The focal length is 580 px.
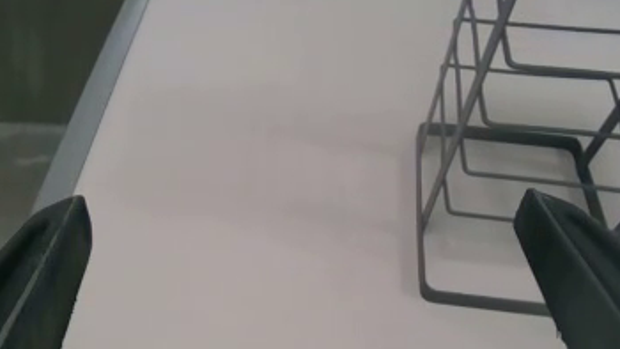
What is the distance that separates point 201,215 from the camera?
390 mm

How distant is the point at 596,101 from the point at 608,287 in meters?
0.473

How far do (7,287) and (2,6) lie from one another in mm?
615

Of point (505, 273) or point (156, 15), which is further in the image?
point (156, 15)

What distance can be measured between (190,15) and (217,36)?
0.158 ft

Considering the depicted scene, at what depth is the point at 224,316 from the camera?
1.101 ft

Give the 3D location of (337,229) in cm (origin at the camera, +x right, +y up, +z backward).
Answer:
(1.8, -3.8, -39.0)

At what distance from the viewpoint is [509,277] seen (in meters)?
0.370

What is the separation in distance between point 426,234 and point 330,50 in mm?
221

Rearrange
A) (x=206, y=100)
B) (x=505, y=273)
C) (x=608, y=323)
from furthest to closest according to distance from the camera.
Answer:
(x=206, y=100) → (x=505, y=273) → (x=608, y=323)

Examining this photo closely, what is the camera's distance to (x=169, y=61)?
51.5cm

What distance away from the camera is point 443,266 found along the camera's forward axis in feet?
1.219

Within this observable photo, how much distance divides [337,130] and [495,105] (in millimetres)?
145

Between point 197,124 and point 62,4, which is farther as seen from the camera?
point 62,4

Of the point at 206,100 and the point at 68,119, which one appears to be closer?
the point at 206,100

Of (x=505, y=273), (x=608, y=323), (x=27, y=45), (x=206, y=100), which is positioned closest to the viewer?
(x=608, y=323)

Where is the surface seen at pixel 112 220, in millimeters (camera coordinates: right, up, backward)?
(-134, -31, -379)

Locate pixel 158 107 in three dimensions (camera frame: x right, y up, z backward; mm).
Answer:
(-124, 54, -468)

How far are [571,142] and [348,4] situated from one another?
0.262 metres

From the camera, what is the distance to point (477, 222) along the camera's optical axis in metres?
0.403

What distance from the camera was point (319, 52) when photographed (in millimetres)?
536

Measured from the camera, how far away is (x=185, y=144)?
1.441 ft

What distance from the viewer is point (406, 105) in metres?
0.490
